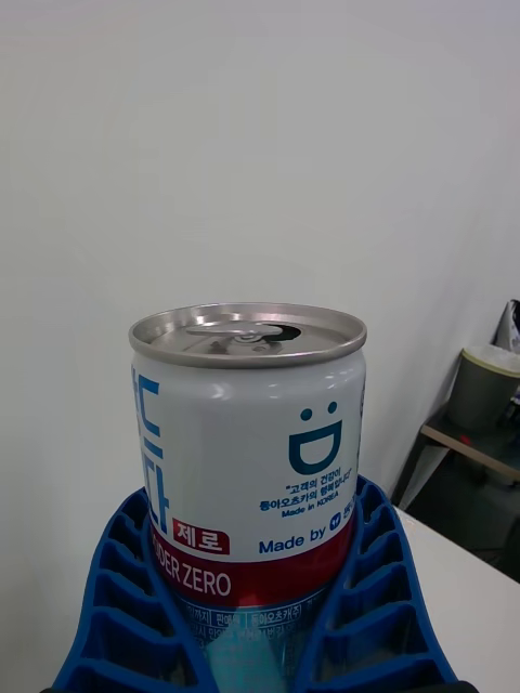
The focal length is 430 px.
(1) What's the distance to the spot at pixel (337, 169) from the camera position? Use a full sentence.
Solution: The camera sees the spot at pixel (337, 169) at a depth of 39.7 cm.
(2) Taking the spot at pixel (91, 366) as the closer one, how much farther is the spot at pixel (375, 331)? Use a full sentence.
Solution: The depth offset of the spot at pixel (375, 331) relative to the spot at pixel (91, 366) is 38.6 cm.
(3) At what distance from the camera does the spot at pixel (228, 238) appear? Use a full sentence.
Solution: The distance between the lens and the spot at pixel (228, 238) is 31.8 cm.
